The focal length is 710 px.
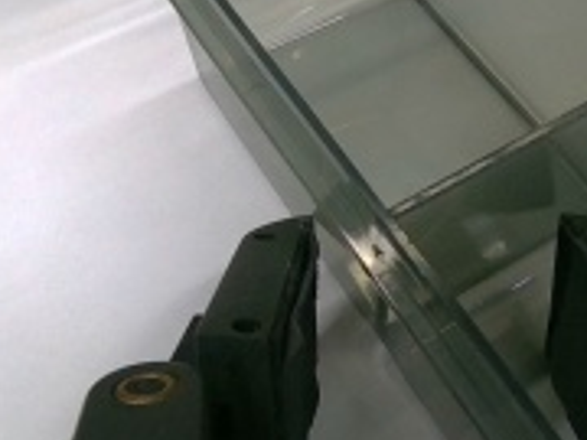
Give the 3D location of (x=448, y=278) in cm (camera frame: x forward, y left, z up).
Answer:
(10.0, -2.2, -0.8)

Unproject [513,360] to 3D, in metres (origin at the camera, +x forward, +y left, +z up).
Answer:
(0.105, -0.034, -0.022)

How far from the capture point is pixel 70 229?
0.126 m

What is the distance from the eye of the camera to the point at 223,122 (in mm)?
135

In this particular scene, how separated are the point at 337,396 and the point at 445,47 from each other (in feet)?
0.237

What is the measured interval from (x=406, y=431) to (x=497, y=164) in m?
0.046

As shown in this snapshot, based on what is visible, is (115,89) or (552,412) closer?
(552,412)

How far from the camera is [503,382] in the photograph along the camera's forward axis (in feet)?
0.204

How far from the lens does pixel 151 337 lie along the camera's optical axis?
11.4 centimetres

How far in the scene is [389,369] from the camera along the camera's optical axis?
0.108 meters

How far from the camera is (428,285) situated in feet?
0.222

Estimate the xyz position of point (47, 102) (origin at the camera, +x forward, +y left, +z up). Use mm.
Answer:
(140, 45, 21)

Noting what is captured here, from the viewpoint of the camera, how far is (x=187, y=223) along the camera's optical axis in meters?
0.124

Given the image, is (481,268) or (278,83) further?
(481,268)

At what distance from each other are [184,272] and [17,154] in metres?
0.040

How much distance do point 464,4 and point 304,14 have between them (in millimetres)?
32

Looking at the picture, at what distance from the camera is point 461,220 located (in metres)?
0.085

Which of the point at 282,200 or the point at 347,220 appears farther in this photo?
the point at 282,200

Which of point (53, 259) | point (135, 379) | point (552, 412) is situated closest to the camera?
point (135, 379)

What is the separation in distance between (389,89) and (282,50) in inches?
0.90

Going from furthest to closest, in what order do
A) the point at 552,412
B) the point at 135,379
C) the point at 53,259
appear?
the point at 53,259 > the point at 552,412 > the point at 135,379

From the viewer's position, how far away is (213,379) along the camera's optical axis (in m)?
0.070

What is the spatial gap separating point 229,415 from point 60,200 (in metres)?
0.072
